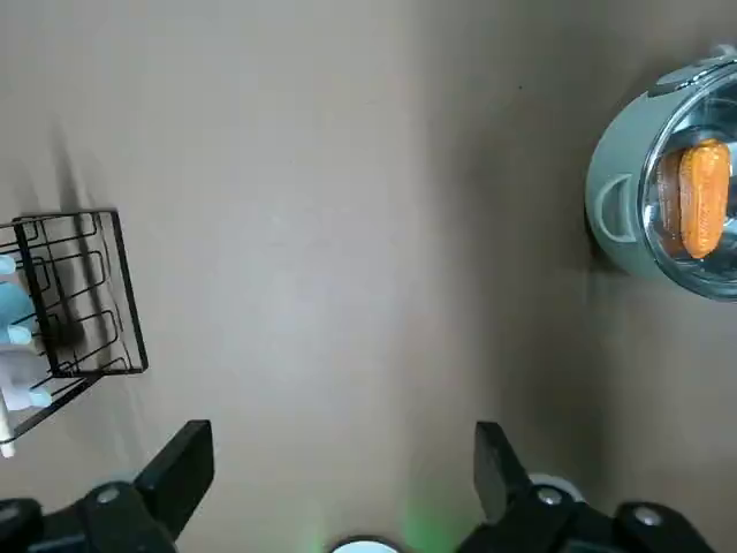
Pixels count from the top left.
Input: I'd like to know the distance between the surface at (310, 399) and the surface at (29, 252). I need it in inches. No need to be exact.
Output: 17 inches
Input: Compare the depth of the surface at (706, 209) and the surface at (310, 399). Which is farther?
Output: the surface at (310, 399)
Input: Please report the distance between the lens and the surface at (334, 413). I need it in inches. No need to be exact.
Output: 25 inches
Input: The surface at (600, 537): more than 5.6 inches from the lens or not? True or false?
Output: false
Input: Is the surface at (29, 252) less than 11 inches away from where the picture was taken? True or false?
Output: false
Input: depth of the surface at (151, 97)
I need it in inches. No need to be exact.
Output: 22 inches
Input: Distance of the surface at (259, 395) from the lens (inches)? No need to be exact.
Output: 25 inches
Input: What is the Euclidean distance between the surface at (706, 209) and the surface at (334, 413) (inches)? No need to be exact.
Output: 21 inches
